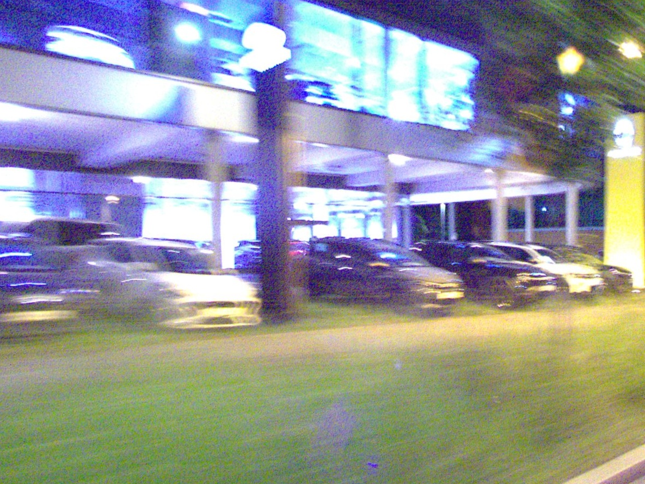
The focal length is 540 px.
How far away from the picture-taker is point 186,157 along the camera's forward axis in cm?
2204

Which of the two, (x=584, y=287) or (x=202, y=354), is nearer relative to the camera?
(x=202, y=354)

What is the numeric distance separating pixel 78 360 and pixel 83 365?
0.25 m

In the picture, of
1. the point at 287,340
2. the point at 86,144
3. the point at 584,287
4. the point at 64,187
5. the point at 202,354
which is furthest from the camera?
the point at 64,187

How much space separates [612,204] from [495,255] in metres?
8.95

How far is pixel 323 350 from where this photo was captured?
7.73 meters

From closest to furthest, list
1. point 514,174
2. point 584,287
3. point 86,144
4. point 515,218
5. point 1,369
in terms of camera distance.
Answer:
point 514,174
point 1,369
point 584,287
point 86,144
point 515,218

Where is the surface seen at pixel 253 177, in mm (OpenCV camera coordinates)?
(-1430, -1319, 11847)

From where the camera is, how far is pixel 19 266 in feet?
27.5

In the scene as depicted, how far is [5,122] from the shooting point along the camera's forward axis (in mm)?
15856

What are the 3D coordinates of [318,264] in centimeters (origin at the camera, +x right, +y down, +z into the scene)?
(-7, 55, 1378)

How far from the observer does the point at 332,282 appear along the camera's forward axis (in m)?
13.4

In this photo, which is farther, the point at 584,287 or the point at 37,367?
the point at 584,287

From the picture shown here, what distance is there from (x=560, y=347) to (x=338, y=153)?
553 inches

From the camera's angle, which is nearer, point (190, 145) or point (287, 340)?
point (287, 340)

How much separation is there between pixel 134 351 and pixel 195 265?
2.59 meters

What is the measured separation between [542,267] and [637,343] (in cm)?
756

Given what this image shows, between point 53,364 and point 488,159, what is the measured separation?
5.50m

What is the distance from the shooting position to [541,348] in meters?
6.03

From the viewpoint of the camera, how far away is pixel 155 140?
1592 cm

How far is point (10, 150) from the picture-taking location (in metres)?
19.6

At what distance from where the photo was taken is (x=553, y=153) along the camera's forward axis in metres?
5.32

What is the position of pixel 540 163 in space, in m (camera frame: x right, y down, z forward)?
(2.17, -0.76, 5.20)
